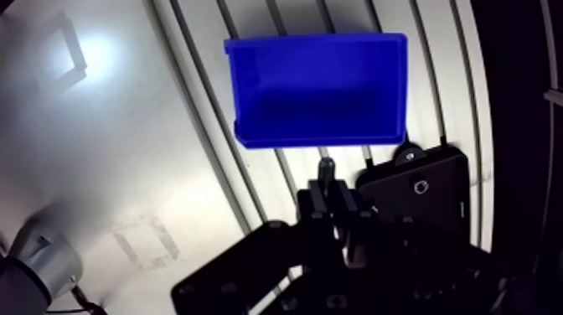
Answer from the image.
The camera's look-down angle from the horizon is 67 deg.
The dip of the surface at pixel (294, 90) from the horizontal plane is 4 deg.
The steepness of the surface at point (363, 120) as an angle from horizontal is 81 deg.
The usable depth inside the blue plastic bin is 6.8cm.
